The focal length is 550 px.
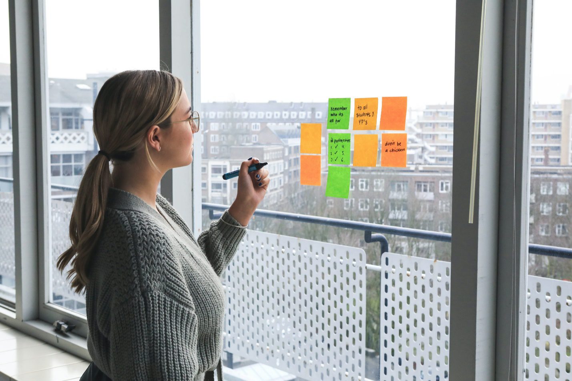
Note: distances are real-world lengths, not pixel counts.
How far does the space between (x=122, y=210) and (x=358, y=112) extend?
0.75 metres

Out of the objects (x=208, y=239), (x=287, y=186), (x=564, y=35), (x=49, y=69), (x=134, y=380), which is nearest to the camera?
(x=134, y=380)

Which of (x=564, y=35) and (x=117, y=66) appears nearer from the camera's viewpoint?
(x=564, y=35)

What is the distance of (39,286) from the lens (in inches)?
108

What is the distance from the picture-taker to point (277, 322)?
201 centimetres

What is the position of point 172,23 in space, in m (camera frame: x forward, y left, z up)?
(1.88, 0.39, 0.57)

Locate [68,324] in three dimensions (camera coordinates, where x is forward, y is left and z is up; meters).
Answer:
(2.50, 1.00, -0.62)

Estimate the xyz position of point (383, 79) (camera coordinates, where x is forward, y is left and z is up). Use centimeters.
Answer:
(153, -27, 31)

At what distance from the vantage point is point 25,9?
103 inches

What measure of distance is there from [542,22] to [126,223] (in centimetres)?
97

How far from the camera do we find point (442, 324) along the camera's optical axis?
1474 mm

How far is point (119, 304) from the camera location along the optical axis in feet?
3.19

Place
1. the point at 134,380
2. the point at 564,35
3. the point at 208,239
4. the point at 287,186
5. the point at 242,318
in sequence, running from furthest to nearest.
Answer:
the point at 242,318, the point at 287,186, the point at 208,239, the point at 564,35, the point at 134,380

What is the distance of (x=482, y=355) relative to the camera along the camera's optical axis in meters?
1.21

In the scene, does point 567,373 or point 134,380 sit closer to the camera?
point 134,380

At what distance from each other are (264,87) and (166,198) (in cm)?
52

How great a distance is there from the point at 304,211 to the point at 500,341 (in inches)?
29.2

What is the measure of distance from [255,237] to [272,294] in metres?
0.22

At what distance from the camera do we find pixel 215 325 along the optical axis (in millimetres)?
1149

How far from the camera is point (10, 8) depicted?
2604 millimetres

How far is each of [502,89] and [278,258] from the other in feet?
3.40

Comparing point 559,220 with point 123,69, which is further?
point 123,69

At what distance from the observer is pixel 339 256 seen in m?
1.74
